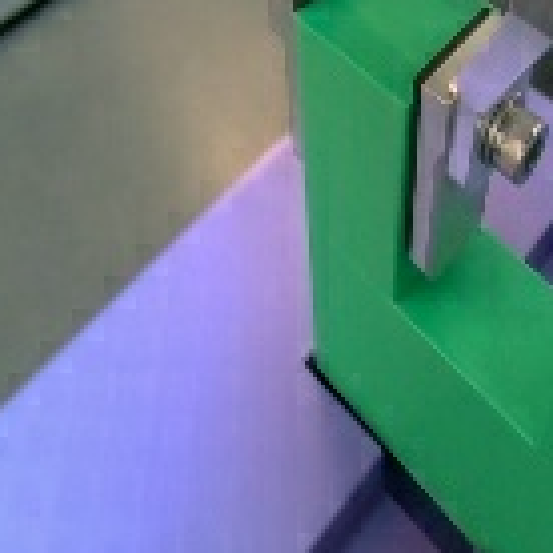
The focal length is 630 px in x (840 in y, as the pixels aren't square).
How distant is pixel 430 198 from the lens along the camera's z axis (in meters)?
0.125

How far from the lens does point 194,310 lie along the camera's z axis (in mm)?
218

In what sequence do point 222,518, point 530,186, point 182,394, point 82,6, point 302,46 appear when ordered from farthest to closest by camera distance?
point 82,6 → point 530,186 → point 182,394 → point 222,518 → point 302,46

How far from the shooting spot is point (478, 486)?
0.157 metres

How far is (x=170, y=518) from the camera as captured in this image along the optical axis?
18.3 cm

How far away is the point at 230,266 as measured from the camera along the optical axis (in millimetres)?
224

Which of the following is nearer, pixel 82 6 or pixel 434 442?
pixel 434 442

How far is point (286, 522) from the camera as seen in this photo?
177 mm

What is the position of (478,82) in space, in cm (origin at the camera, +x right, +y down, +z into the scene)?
(3.6, -2.6, 10.9)

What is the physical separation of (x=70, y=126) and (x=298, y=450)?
230mm

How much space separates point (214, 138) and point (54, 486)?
0.180 m

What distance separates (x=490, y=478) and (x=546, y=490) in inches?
0.75

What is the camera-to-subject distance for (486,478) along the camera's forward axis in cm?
15.2

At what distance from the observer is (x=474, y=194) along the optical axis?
0.136 meters

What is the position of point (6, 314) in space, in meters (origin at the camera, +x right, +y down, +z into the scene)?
(-0.122, 0.013, 0.300)

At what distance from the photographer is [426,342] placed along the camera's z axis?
14.8 cm

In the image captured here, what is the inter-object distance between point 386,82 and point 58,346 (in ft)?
0.691

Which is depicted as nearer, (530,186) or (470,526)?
(470,526)

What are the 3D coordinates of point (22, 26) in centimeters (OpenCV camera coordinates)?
(-15.6, -11.6, 41.1)

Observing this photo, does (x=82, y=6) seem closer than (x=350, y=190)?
No

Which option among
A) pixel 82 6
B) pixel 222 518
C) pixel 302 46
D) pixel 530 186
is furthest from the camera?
pixel 82 6

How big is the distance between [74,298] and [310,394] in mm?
147

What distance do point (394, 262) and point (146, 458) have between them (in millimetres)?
94
